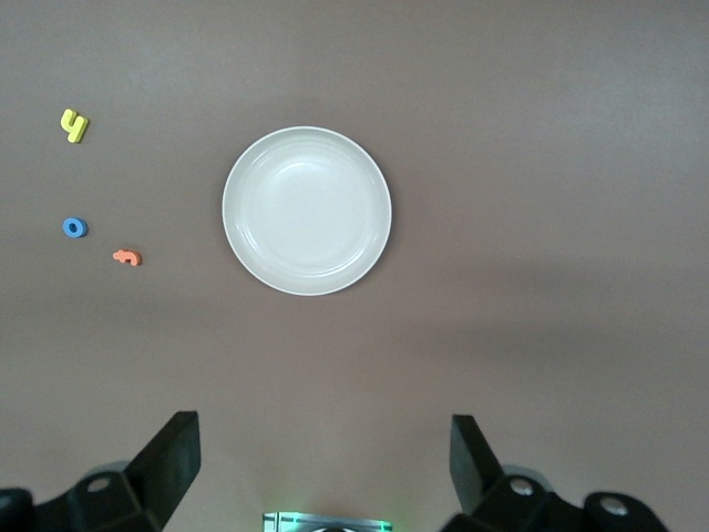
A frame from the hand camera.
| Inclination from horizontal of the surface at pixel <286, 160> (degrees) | 9 |
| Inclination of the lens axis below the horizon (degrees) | 75 |
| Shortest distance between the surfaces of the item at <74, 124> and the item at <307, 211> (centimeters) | 18 |
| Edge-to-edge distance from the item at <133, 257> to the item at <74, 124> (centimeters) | 13 |
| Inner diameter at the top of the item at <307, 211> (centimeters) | 19 |
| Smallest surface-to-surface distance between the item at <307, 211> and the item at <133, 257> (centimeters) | 12 |
